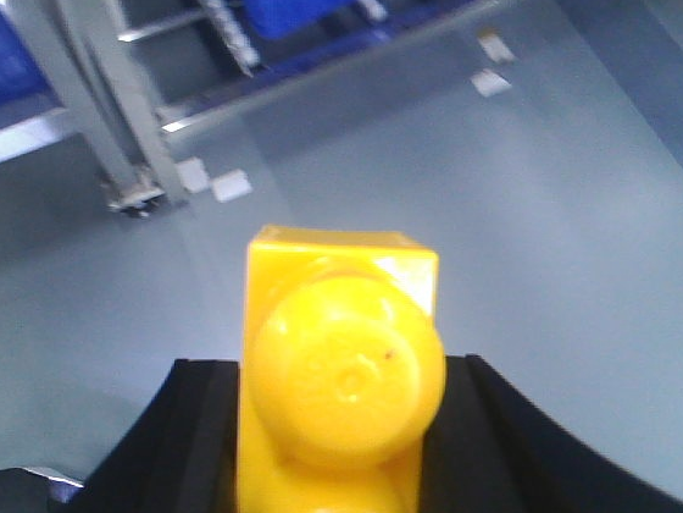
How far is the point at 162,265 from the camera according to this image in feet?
3.660

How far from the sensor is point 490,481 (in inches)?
3.73

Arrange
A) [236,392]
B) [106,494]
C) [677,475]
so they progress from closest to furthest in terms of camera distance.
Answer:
[106,494] < [236,392] < [677,475]

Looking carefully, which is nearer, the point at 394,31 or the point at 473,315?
the point at 394,31

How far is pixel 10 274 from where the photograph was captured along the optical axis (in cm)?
108.5

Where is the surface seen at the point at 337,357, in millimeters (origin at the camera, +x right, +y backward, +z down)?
(-1, -96, 16)

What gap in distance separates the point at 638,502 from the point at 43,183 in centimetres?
124.6

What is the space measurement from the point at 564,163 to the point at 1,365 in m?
1.127

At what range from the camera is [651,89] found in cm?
134.5

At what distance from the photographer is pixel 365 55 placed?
1002mm

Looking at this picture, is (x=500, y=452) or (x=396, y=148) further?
(x=396, y=148)

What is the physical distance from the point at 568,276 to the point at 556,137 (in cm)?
30.8

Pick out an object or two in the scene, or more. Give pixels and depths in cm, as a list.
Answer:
- yellow brick [339,371]: 9.6 cm

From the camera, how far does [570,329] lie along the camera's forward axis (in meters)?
1.140

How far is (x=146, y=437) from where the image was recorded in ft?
0.322

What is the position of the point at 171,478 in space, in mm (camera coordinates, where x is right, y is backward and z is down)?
(-25, -90, 33)

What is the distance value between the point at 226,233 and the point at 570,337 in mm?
667

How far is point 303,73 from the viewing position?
96.1 centimetres
